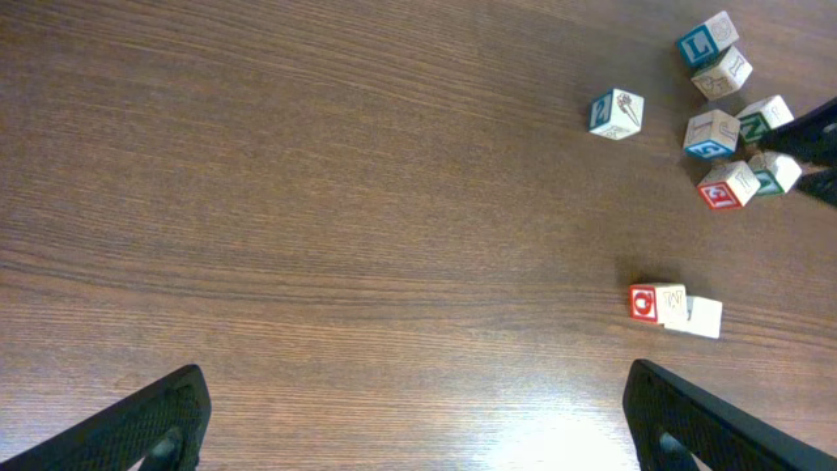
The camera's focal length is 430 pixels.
To reach the cube at <617, 109>, the hand has to go right.
Counting only the direction the gripper points, the cube at <617, 109> is ahead of the jaw tips by 288 mm.
In the wrist view, the vertical jog that puts the tool tip in line with the cube at <617, 109> is 14 mm up.
